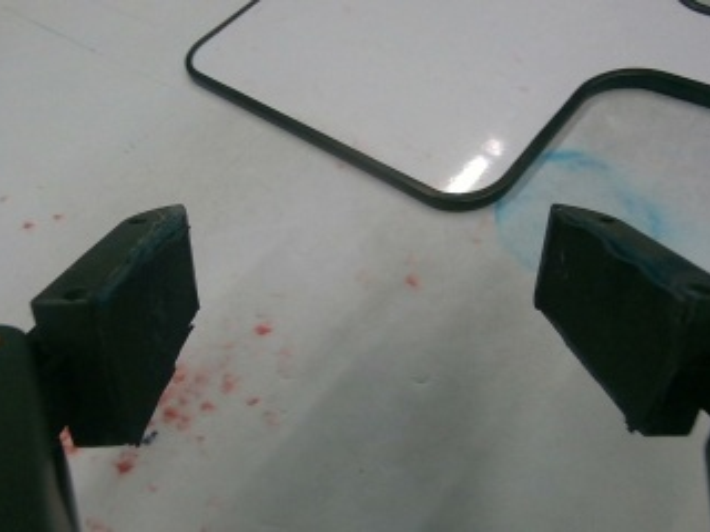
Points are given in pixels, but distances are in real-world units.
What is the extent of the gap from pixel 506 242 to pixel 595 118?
0.059m

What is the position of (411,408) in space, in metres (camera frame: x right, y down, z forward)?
(0.014, 0.036, 0.122)

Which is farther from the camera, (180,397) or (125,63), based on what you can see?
(125,63)

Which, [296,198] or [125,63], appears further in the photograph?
[125,63]

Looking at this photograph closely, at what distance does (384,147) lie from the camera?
0.166 metres

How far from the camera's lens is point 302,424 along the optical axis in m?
0.124

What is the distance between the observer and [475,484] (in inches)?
4.37

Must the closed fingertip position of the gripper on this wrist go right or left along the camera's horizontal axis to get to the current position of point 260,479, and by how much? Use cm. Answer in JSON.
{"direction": "left", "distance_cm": 2.5}

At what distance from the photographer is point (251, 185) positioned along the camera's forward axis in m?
0.172

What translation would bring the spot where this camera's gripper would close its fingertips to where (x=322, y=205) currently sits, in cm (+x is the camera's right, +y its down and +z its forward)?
(-1.3, -1.6, 5.4)

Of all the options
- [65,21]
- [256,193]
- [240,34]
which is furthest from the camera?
[65,21]

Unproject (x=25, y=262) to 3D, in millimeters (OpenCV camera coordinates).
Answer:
(-119, -1, 170)

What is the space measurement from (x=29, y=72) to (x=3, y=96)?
0.75 inches

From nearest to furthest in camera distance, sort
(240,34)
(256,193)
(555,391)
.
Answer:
1. (555,391)
2. (256,193)
3. (240,34)

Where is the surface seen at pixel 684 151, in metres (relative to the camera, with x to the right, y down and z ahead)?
(0.101, -0.035, 0.150)

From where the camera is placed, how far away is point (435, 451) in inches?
4.57

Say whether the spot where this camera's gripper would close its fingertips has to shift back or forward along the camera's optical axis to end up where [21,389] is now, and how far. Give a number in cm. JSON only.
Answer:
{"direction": "back", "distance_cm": 4.8}

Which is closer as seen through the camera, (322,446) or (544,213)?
(322,446)

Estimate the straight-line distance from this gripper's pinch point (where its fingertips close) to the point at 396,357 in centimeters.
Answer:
3.8

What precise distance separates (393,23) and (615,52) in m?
0.086

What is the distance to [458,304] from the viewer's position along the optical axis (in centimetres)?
13.5

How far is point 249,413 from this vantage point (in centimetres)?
12.8

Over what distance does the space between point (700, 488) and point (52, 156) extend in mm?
243

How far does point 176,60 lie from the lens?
22.2cm

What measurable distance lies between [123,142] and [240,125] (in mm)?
52

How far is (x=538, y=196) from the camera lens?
15.0cm

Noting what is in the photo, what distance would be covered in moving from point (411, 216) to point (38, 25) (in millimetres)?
256
